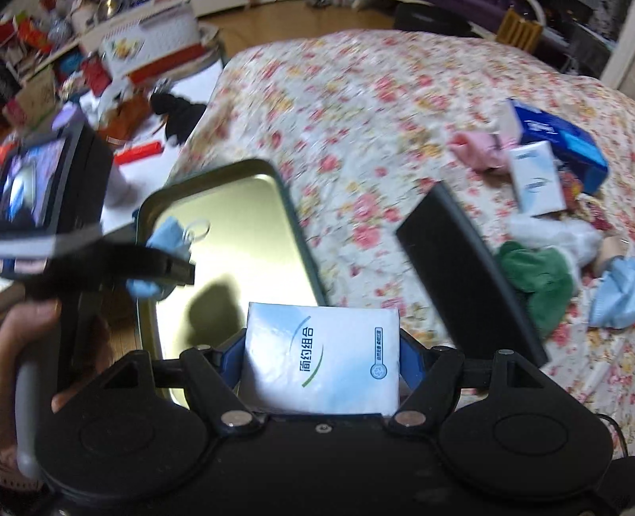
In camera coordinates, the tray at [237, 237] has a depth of 355 millimetres.
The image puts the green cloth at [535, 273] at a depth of 189 millimetres.
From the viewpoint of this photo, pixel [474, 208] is 277 millimetres away.
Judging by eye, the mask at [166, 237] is 238 millimetres from the camera.
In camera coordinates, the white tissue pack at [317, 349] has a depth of 111 millimetres.
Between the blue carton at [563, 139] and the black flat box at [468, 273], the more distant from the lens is the blue carton.
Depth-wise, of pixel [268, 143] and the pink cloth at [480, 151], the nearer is the pink cloth at [480, 151].
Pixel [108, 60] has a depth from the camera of 439 millimetres.
